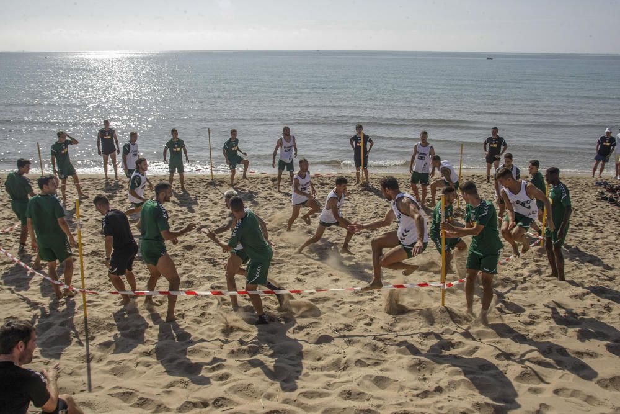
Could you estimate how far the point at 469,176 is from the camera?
637 inches

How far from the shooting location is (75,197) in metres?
12.8

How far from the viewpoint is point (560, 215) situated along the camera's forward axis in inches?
295

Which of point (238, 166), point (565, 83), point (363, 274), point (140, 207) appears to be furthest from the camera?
point (565, 83)

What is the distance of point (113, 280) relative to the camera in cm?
671

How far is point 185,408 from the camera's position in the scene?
181 inches

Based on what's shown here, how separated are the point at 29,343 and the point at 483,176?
15.5 metres

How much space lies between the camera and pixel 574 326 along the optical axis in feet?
20.3

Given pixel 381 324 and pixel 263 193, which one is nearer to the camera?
pixel 381 324

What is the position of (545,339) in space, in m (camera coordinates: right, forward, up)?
(2.89, 5.86, -1.62)

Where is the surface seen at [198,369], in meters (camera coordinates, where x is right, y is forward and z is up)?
(-1.24, 5.29, -1.79)

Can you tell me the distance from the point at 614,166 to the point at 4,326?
23.5 m

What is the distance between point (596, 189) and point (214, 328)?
1281 centimetres

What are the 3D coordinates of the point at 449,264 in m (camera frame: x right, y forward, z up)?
(2.34, 8.03, -0.96)

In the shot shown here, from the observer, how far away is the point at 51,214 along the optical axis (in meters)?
6.78

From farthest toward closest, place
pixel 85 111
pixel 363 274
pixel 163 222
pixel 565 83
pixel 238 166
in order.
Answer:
1. pixel 565 83
2. pixel 85 111
3. pixel 238 166
4. pixel 363 274
5. pixel 163 222

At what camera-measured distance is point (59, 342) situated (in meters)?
5.86

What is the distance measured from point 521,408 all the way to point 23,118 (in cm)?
3649

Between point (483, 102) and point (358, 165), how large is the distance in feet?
105

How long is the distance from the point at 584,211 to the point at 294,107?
96.2 feet

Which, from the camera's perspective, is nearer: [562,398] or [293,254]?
[562,398]

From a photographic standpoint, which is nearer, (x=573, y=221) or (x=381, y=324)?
(x=381, y=324)

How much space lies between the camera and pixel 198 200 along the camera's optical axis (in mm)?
12641
